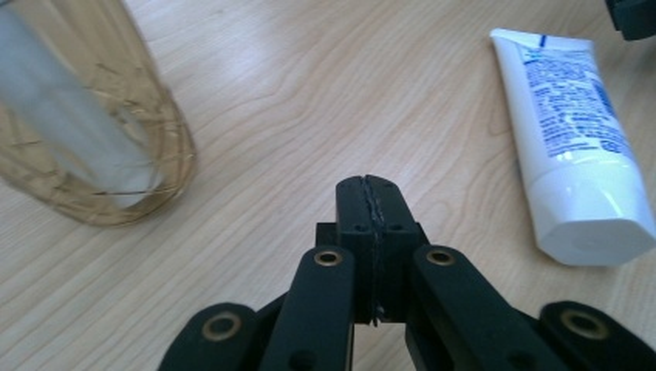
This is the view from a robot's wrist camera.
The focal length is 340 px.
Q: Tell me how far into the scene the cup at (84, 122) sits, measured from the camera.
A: 11.3 cm
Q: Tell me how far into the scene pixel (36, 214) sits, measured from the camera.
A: 16.4 cm
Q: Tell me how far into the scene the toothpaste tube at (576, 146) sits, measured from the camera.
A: 13.5 cm
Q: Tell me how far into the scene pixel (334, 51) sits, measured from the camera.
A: 22.5 cm
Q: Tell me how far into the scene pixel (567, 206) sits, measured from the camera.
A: 12.7 cm
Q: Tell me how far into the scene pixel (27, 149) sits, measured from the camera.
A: 11.4 cm
